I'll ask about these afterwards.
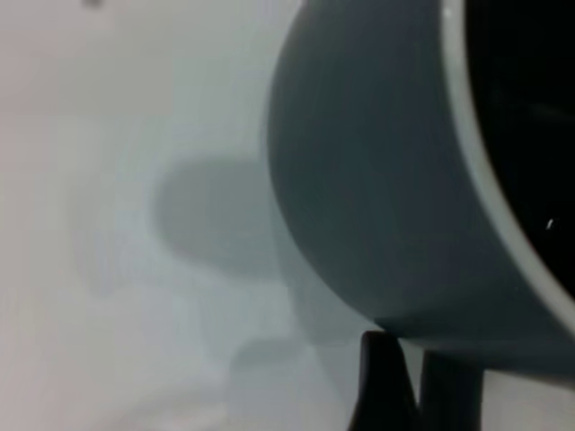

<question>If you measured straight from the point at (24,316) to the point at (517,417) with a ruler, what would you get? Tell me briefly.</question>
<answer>Roughly 145 millimeters.</answer>
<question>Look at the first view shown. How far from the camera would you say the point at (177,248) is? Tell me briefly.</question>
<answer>Looks like 148 millimeters.</answer>
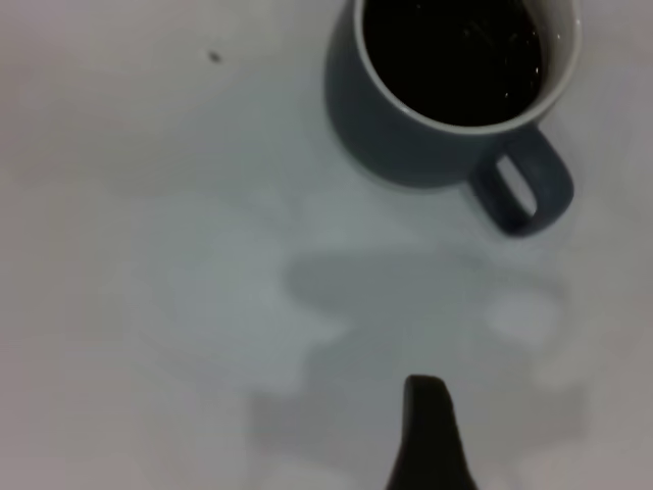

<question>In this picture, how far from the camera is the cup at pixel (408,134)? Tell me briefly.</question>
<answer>Looks like 252 millimeters.</answer>
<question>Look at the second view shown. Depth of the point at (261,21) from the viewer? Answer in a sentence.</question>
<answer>I'd say 313 millimeters.</answer>
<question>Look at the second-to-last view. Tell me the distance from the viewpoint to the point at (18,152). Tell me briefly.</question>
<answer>Roughly 141 millimeters.</answer>
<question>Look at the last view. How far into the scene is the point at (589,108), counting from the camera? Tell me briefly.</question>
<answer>Approximately 318 millimeters.</answer>
